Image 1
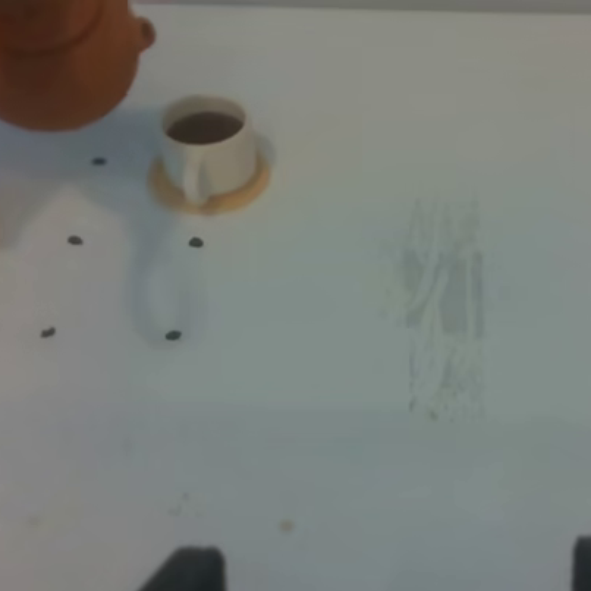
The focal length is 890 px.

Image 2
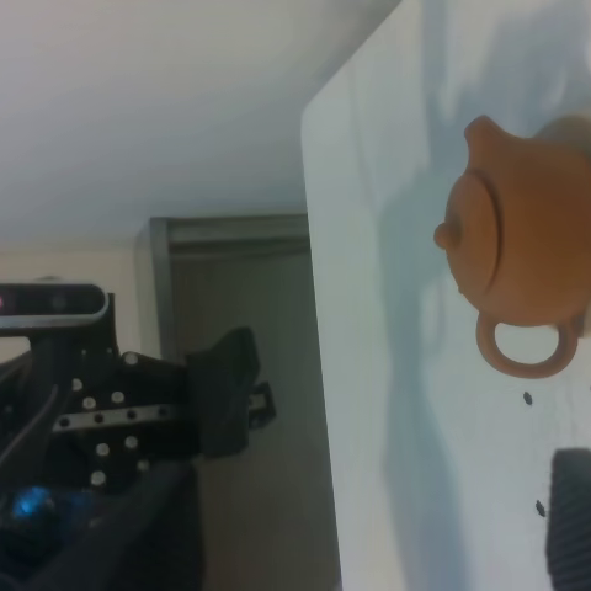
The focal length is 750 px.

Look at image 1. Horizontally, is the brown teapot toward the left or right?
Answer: left
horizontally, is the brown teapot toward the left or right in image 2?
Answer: right
